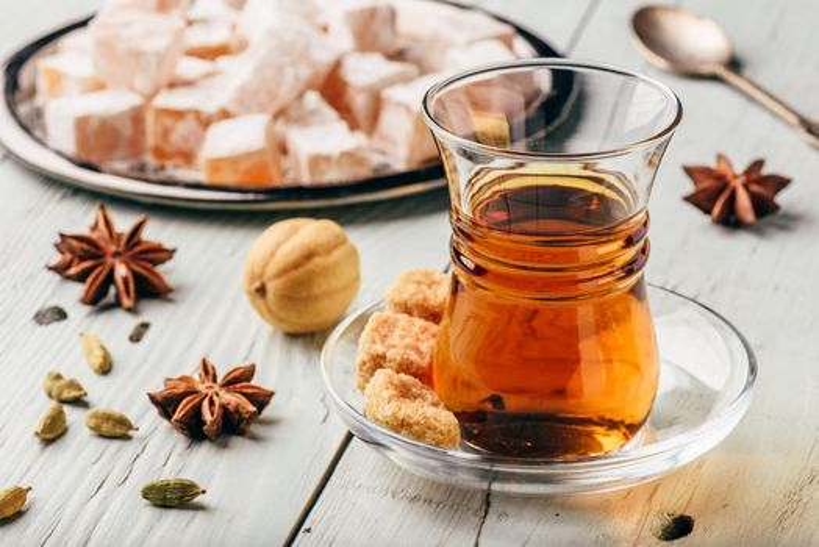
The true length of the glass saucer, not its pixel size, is 9 centimeters.
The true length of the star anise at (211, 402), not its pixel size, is 3 centimeters.
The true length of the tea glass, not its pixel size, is 9 centimeters.
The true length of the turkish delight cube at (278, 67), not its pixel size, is 4 centimeters.
